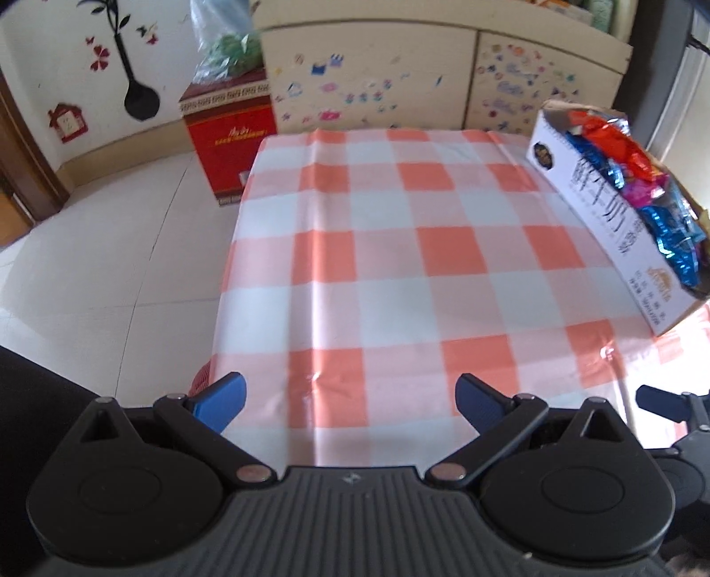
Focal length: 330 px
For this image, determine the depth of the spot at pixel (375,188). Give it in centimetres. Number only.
33
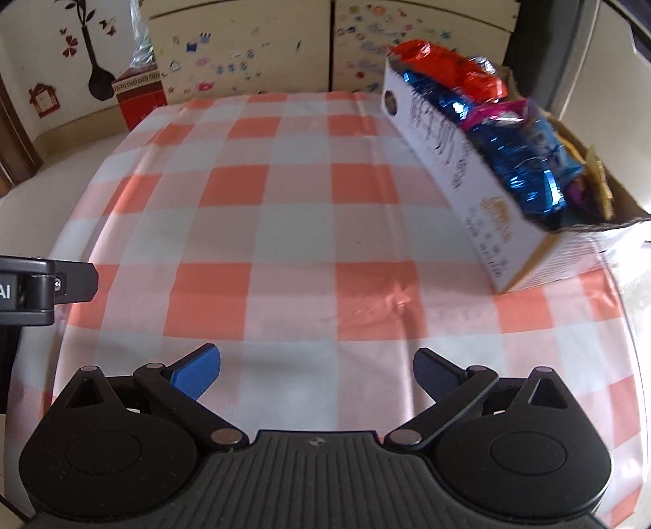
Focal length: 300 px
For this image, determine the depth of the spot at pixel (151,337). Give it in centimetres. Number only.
17
